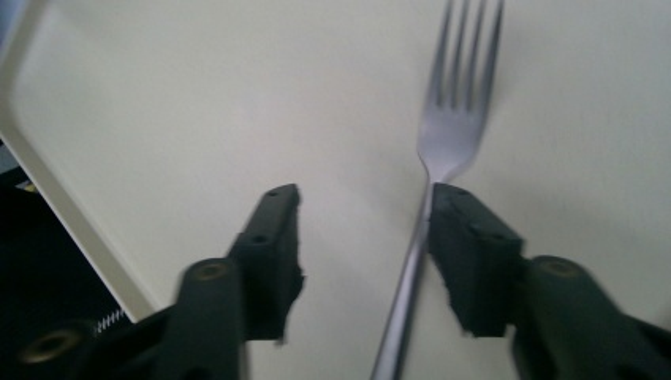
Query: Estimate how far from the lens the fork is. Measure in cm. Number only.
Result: 14.4
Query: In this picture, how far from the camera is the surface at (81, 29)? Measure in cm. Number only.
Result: 23.9
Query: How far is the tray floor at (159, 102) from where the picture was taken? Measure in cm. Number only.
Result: 20.8
